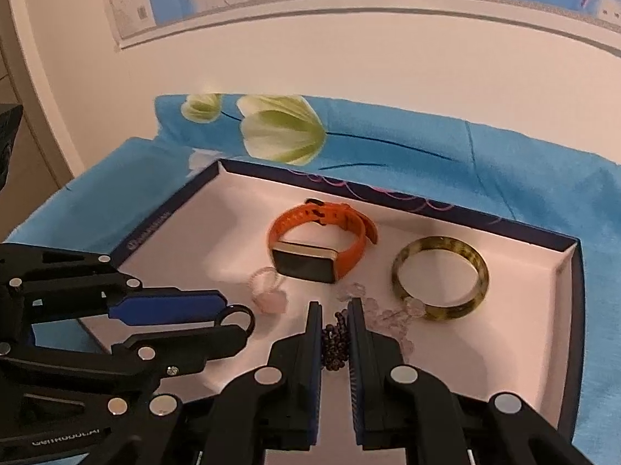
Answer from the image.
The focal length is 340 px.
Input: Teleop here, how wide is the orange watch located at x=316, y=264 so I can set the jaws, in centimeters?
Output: It's about 6.8 centimeters across.
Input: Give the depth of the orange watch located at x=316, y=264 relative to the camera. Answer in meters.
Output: Roughly 0.201 meters.
